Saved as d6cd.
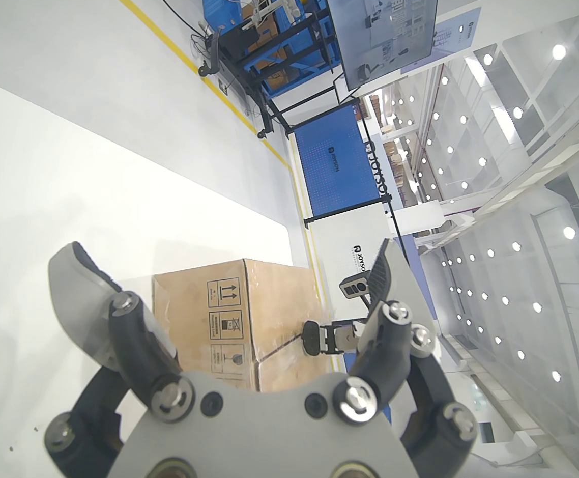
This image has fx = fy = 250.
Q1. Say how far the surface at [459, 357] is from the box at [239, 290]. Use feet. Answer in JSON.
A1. {"estimate_ft": 23.5}

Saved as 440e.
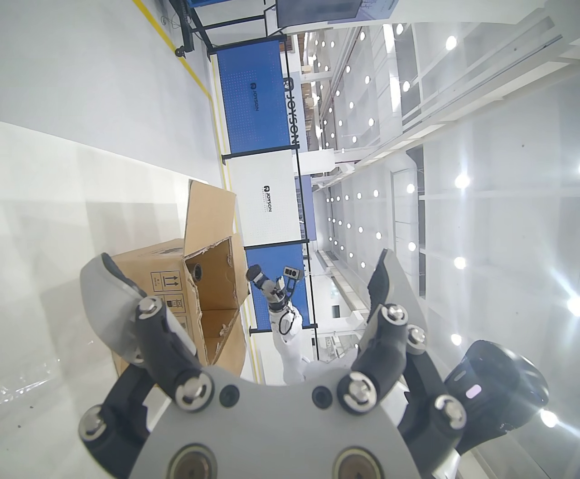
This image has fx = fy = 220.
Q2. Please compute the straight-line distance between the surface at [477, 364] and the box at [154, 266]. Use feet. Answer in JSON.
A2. {"estimate_ft": 2.4}

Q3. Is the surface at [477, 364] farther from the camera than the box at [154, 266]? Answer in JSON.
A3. {"estimate": true}

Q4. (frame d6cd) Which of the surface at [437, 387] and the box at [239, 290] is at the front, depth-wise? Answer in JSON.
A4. {"estimate": "surface at [437, 387]"}

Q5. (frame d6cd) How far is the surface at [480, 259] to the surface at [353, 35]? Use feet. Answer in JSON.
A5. {"estimate_ft": 19.1}

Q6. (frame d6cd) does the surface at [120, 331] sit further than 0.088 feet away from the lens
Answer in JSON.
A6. {"estimate": true}

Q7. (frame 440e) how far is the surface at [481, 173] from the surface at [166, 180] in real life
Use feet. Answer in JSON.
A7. {"estimate_ft": 15.1}

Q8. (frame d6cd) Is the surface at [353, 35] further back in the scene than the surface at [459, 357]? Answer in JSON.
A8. {"estimate": false}

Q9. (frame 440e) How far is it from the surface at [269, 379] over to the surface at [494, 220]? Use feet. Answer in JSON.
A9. {"estimate_ft": 15.0}

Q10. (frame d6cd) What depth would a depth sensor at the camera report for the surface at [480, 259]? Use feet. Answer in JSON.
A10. {"estimate_ft": 19.1}

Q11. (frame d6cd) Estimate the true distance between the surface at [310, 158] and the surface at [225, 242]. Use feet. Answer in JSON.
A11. {"estimate_ft": 10.7}

